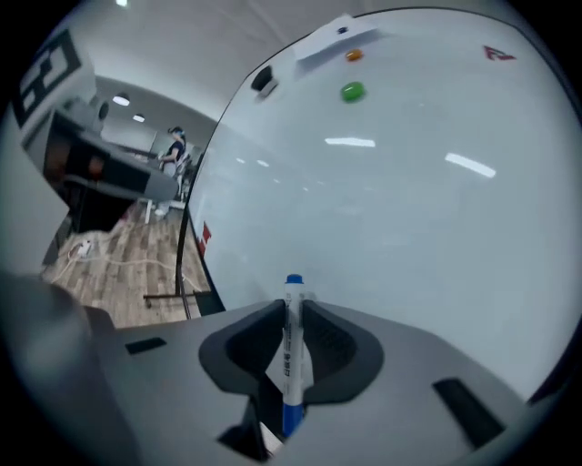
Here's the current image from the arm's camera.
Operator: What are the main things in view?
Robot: Whiteboard, marker, gripper, magnets, eraser, person, wooden floor
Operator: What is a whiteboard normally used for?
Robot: It is used for writing or drawing things that can be wiped off later.
Operator: Which one's further back, the surface at [216, 296] or the surface at [323, 271]?
Robot: Looks like the surface at [216, 296].
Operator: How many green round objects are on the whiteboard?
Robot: One
Operator: Between the whiteboard marker near [292, 350] and the surface at [288, 191], what's closest to the camera?
Robot: That's the whiteboard marker near [292, 350].
Operator: From where this photo was taken, how far away is the surface at [355, 263]? No need to be exact.
Robot: It's roughly 107 millimeters from the lens.
